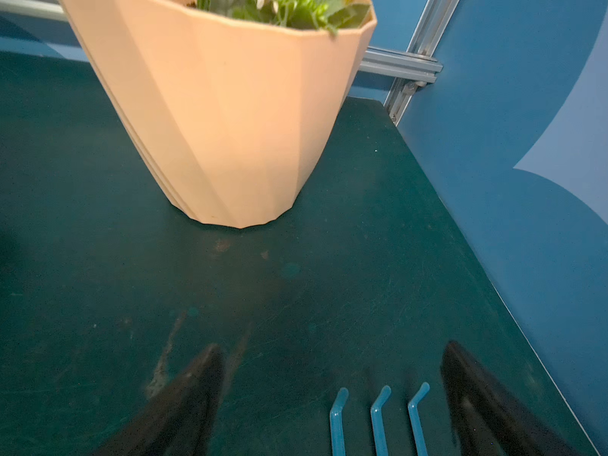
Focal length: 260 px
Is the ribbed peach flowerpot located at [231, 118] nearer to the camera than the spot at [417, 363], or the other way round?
The ribbed peach flowerpot located at [231, 118]
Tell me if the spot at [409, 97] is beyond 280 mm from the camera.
Yes
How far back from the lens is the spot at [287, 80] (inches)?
Approximately 5.4 in
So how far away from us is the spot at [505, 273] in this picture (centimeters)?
Approximately 30.6 cm
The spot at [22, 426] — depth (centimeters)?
Approximately 16.9 cm
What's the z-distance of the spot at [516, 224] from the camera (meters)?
Approximately 0.292 m
